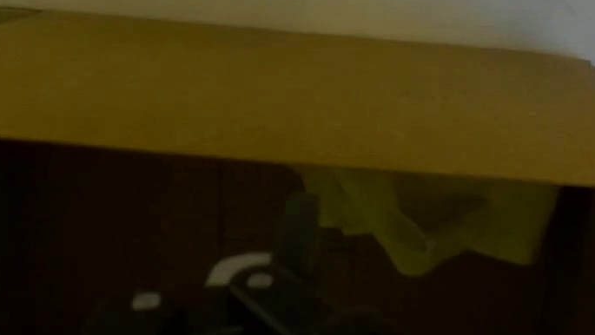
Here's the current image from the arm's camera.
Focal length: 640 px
What's the camera's distance to the spot at column 448, row 22 in metres?
0.467 metres
Distance of the spot at column 548, row 5 from the lens in metres?
0.451 metres
Report the depth value at the spot at column 408, row 288. Give it in metres.
0.483 metres
Quick one: depth of the spot at column 430, row 28 in metres?
0.471 metres
dist the spot at column 548, row 5 to the spot at column 373, row 289 in metres?
0.251 metres
Give me the range from the camera to the spot at column 373, row 289. Give it in metres.
0.486 metres
How far back from the lens is the spot at column 426, row 3 in metres?
0.464 metres
Please report the distance between the lens and the spot at column 75, row 279. Give it in metres.
0.518 metres
